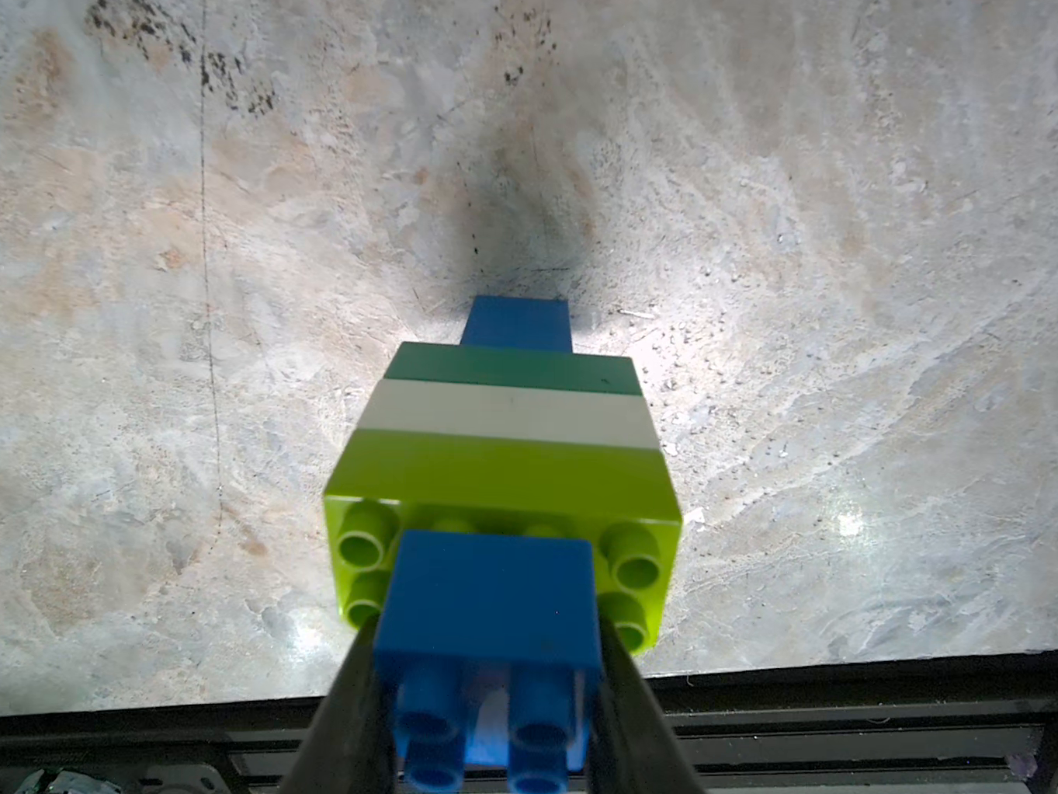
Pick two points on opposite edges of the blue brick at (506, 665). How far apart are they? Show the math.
Physical size ≈ 3.1 cm
Edge pixels: (375, 658), (600, 671)
Size in the image = √((600 - 375)² + (671 - 658)²) = 225 px
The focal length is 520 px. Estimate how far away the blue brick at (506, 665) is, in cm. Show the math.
Depth = focal length · physical size / size in the image = 520 · 3.1 / 225 = 7.2 cm
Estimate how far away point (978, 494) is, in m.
0.193
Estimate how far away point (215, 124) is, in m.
0.160
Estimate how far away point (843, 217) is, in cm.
15.8
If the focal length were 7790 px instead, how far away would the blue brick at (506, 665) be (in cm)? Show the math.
Depth = focal length · physical size / size in the image = 7790 · 3.1 / 225 = 107.3 cm
